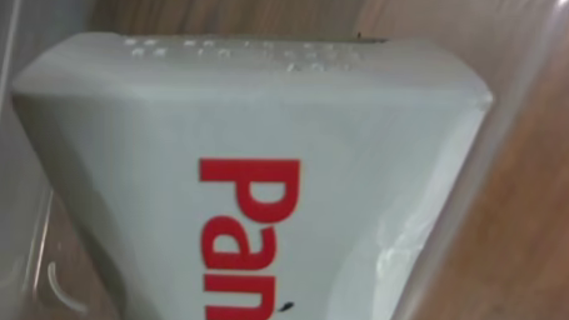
**Question:** The point at x=21, y=43 is how far from the point at x=73, y=3? Answer in cm.
**Answer:** about 2.8 cm

**Question:** How far is the point at x=503, y=26 away from the point at x=478, y=306? Answer in cm.
**Answer:** about 16.1 cm

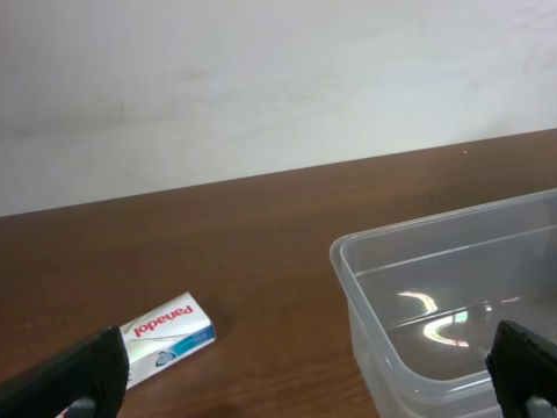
**Question:** The point at x=275, y=398 is how far from the point at x=228, y=129? Answer in cm.
**Answer:** about 41.7 cm

**Question:** How far is the point at x=109, y=249 away from the point at x=268, y=187? Answer in cm.
**Answer:** about 23.2 cm

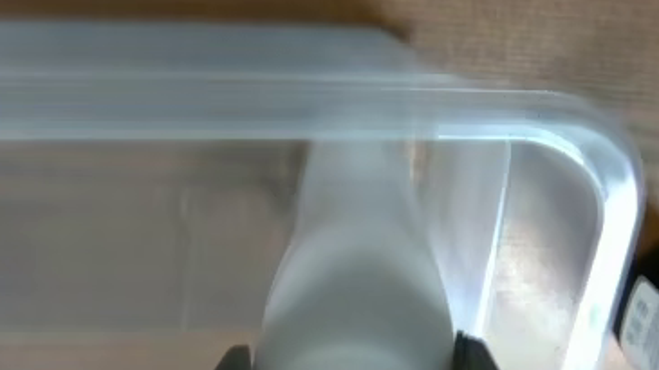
**Question:** The point at x=631, y=139 is how far from the point at x=204, y=166? Answer in cm.
**Answer:** about 14.8 cm

**Question:** How far is the point at x=9, y=101 away from the point at x=150, y=296? Answer in cm.
**Answer:** about 8.2 cm

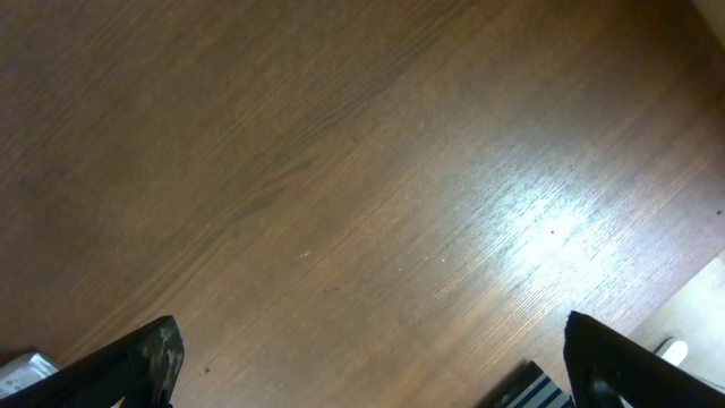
**Question:** The point at x=560, y=304 is how far from the point at x=327, y=28? Answer in cm.
**Answer:** about 36.4 cm

**Question:** How far is the point at x=62, y=76 away from the point at x=286, y=240? Answer in cm.
**Answer:** about 23.7 cm

